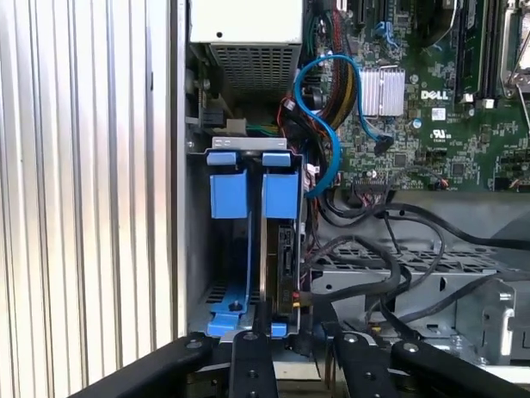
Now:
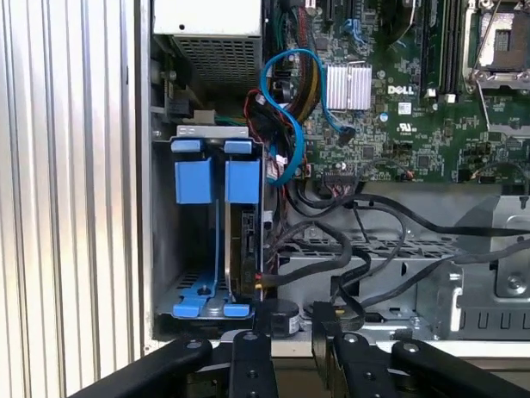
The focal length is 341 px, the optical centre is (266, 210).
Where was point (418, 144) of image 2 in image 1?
[452, 151]
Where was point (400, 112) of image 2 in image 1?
[434, 118]
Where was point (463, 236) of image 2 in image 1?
[502, 249]
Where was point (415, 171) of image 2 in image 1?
[450, 179]
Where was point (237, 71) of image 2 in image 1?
[269, 78]
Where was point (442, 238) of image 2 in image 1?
[476, 248]
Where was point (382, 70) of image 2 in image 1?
[415, 74]
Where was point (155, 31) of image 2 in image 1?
[191, 40]
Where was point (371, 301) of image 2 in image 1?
[409, 317]
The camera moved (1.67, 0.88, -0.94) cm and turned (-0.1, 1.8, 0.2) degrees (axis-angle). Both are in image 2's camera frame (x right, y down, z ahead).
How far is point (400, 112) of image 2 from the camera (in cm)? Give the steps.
In image 1: (434, 118)
Lens distortion: small
With the camera's turn undone = (434, 118) rotated by (0.1, -1.8, -0.2) degrees = (421, 118)
Disparity in x = 421 - 400 = 21 px
Pixels from centre = 421 - 266 = 155 px
Depth = (focal length · move right - pixels from centre · move ahead) / disparity = (341 · 1.67 - 155 · (-0.94)) / 21 = (569.47 - (-145.7)) / 21 = 715.17 / 21 = 34.1 cm
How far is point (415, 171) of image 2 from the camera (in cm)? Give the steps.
In image 1: (450, 179)
Lens distortion: small
With the camera's turn undone = (450, 179) rotated by (0.1, -1.8, -0.2) degrees = (436, 178)
Disparity in x = 436 - 415 = 21 px
Pixels from centre = 436 - 266 = 170 px
Depth = (focal length · move right - pixels from centre · move ahead) / disparity = (341 · 1.67 - 170 · (-0.94)) / 21 = (569.47 - (-159.8)) / 21 = 729.27 / 21 = 34.7 cm
